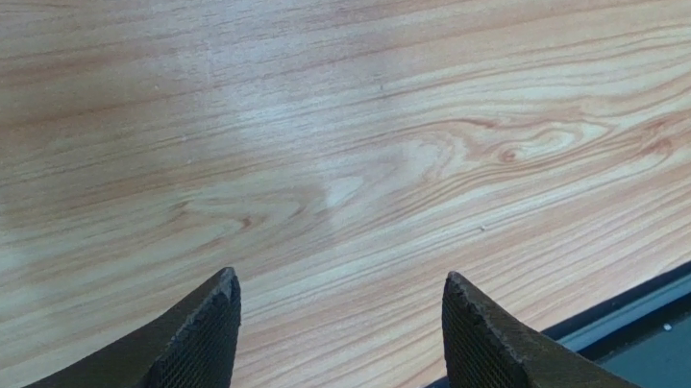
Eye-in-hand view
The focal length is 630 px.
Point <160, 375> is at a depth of 8.6 centimeters.
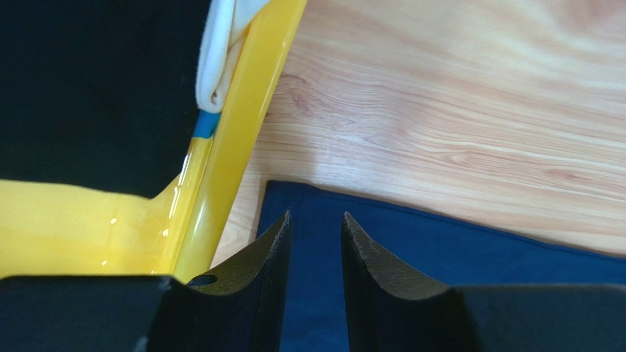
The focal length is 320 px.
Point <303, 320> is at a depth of 21.6 centimeters.
